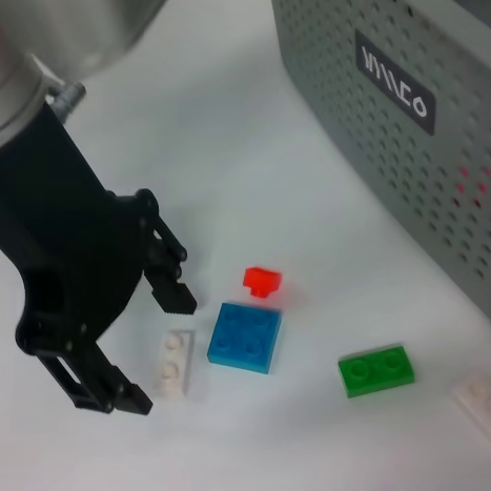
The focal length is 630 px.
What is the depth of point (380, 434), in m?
0.291
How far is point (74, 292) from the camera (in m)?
0.238
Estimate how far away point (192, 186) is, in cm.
39.2
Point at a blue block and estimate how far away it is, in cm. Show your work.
Pixel: (246, 330)
Edge pixels: (214, 330), (275, 343)
Size in the image = √((275 - 214)² + (343 - 330)²) = 62 px
Physical size ≈ 3.1 cm
Depth = focal length × physical size / size in the image = 630 × 3.1 / 62 = 31.5 cm
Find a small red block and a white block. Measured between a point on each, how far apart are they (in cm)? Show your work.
Small red block: at (263, 281), depth ≈ 33.3 cm
White block: at (176, 343), depth ≈ 33.6 cm
Gap in the image plane ≈ 5.6 cm
Depth gap = 33.6 - 33.3 = 0.3 cm
Distance = √(gap in the image plane² + depth gap²) = √(5.6² + 0.3²) = 5.6 cm
